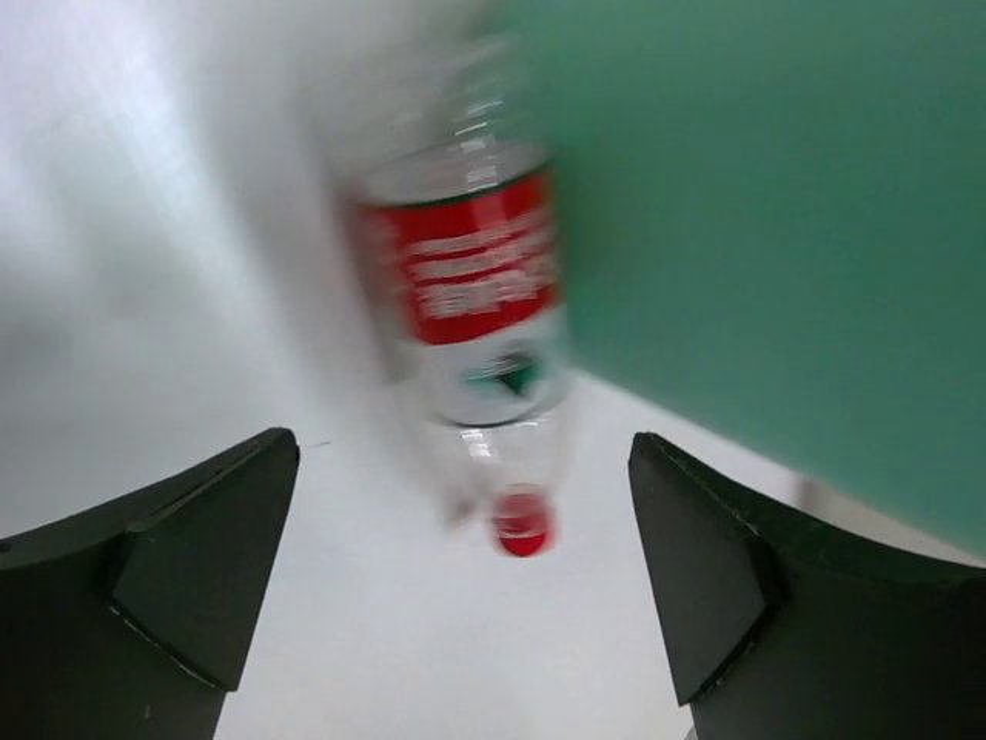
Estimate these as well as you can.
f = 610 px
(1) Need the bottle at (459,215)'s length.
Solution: My estimate is 21.7 centimeters.
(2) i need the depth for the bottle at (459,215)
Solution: Its depth is about 19.4 centimeters.
